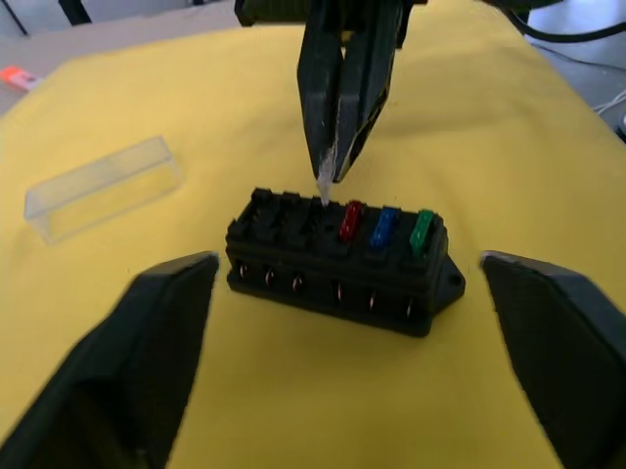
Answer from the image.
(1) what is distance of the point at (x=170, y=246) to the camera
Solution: Its depth is about 0.208 metres.
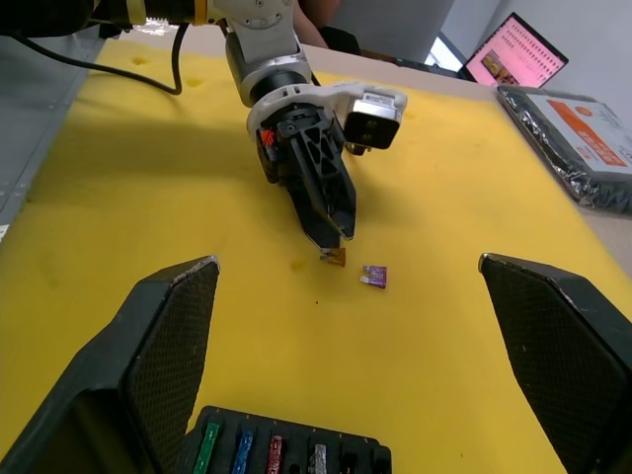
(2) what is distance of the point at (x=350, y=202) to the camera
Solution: Its depth is about 0.265 metres.
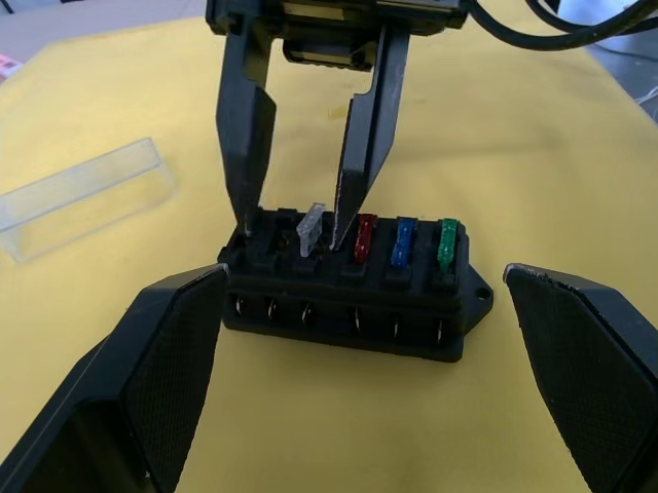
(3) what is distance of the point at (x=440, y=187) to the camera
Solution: Its depth is about 0.194 metres.
